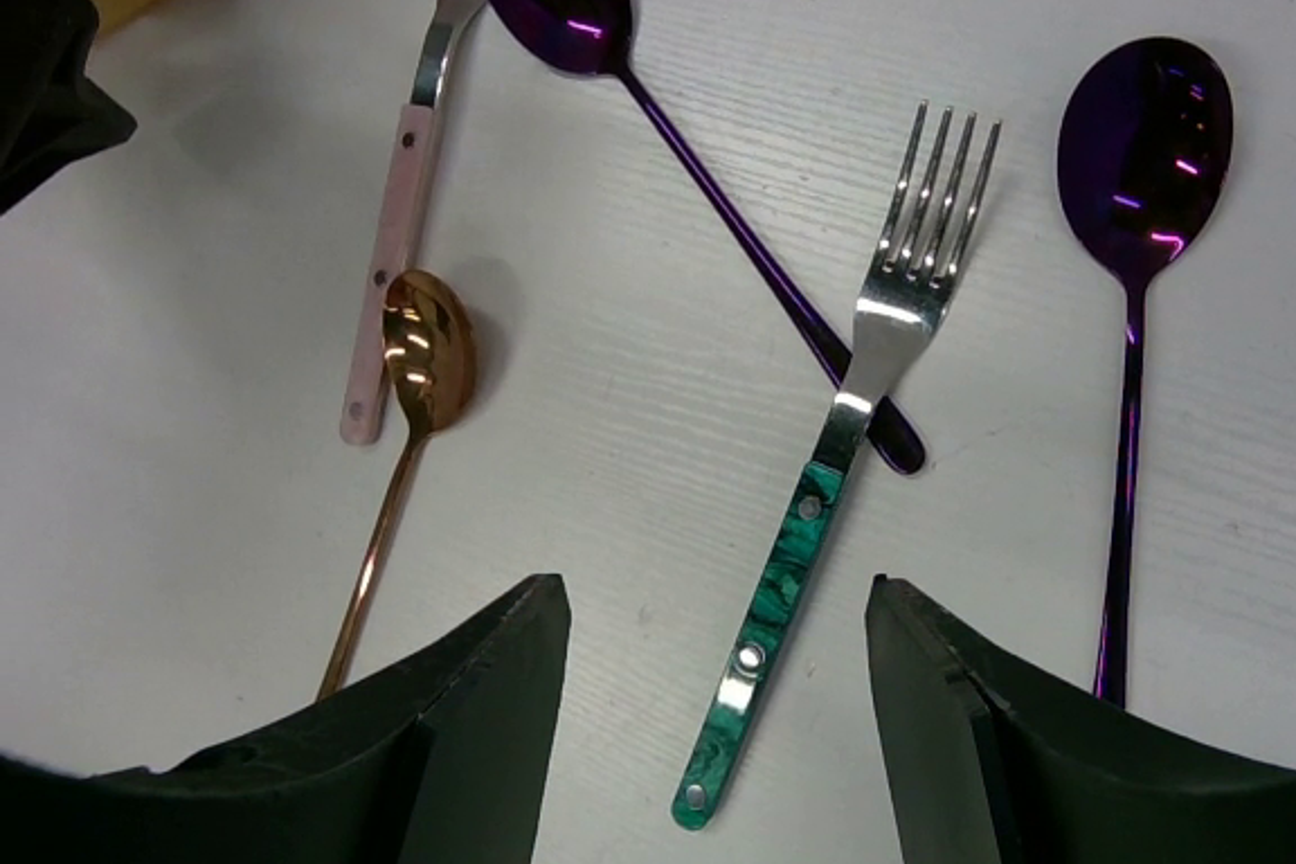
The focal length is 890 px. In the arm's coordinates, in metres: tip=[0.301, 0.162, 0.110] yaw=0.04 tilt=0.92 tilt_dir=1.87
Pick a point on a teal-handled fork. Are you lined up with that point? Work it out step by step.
Teal-handled fork: at (788, 610)
Spot straight below the gripper: (842, 551)
Error right in the image: about -0.014 m
Error up in the image: about -0.015 m
Image right, in the arm's axes = (cos(yaw), sin(yaw)) = (cos(0.04), sin(0.04)) = (0.999, 0.040)
Image up, in the arm's axes = (-sin(yaw), cos(yaw)) = (-0.040, 0.999)
Move = error right * image right + error up * image up = -0.014 * (0.999, 0.040) + (-0.015) * (-0.040, 0.999) = (-0.013, -0.016) m
New position = tip + move = (0.301, 0.162) + (-0.013, -0.016) = (0.288, 0.146) m
Length of the move = sqrt((-0.013)^2 + (-0.016)^2) = 0.021 m
Lined up (within 0.02 m)? 0.021 >= 0.02, so no
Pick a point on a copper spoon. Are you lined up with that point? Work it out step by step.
Copper spoon: at (430, 356)
Spot straight below the gripper: (842, 551)
Error right in the image: about -0.122 m
Error up in the image: about 0.059 m
Image right, in the arm's axes = (cos(yaw), sin(yaw)) = (cos(0.04), sin(0.04)) = (0.999, 0.040)
Image up, in the arm's axes = (-sin(yaw), cos(yaw)) = (-0.040, 0.999)
Move = error right * image right + error up * image up = -0.122 * (0.999, 0.040) + 0.059 * (-0.040, 0.999) = (-0.124, 0.054) m
New position = tip + move = (0.301, 0.162) + (-0.124, 0.054) = (0.177, 0.216) m
Length of the move = sqrt((-0.124)^2 + 0.054^2) = 0.135 m
Lined up (within 0.02 m)? 0.135 >= 0.02, so no
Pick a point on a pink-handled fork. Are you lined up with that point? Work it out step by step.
Pink-handled fork: at (394, 217)
Spot straight below the gripper: (842, 551)
Error right in the image: about -0.147 m
Error up in the image: about 0.109 m
Image right, in the arm's axes = (cos(yaw), sin(yaw)) = (cos(0.04), sin(0.04)) = (0.999, 0.040)
Image up, in the arm's axes = (-sin(yaw), cos(yaw)) = (-0.040, 0.999)
Move = error right * image right + error up * image up = -0.147 * (0.999, 0.040) + 0.109 * (-0.040, 0.999) = (-0.151, 0.103) m
New position = tip + move = (0.301, 0.162) + (-0.151, 0.103) = (0.150, 0.265) m
Length of the move = sqrt((-0.151)^2 + 0.103^2) = 0.183 m
Lined up (within 0.02 m)? 0.183 >= 0.02, so no
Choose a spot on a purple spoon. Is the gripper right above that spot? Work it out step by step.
Purple spoon: at (588, 14)
Spot straight below the gripper: (842, 551)
Error right in the image: about -0.072 m
Error up in the image: about 0.160 m
Image right, in the arm's axes = (cos(yaw), sin(yaw)) = (cos(0.04), sin(0.04)) = (0.999, 0.040)
Image up, in the arm's axes = (-sin(yaw), cos(yaw)) = (-0.040, 0.999)
Move = error right * image right + error up * image up = -0.072 * (0.999, 0.040) + 0.160 * (-0.040, 0.999) = (-0.078, 0.157) m
New position = tip + move = (0.301, 0.162) + (-0.078, 0.157) = (0.223, 0.319) m
Length of the move = sqrt((-0.078)^2 + 0.157^2) = 0.175 m
Lined up (within 0.02 m)? 0.175 >= 0.02, so no
